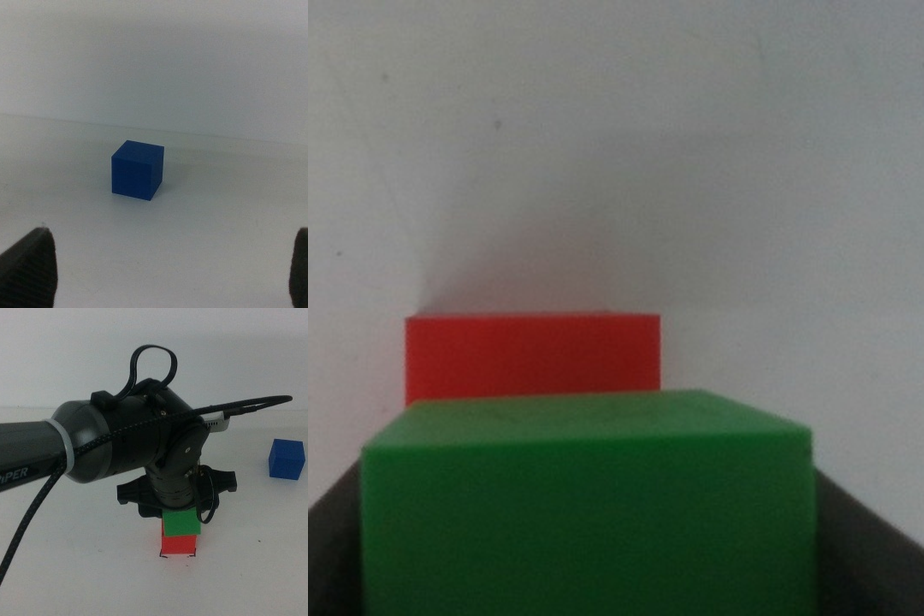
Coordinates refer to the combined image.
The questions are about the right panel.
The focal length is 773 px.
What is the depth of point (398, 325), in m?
0.194
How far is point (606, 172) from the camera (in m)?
0.198
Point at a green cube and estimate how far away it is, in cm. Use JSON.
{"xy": [584, 502], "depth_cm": 10.1}
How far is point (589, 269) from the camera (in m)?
0.198
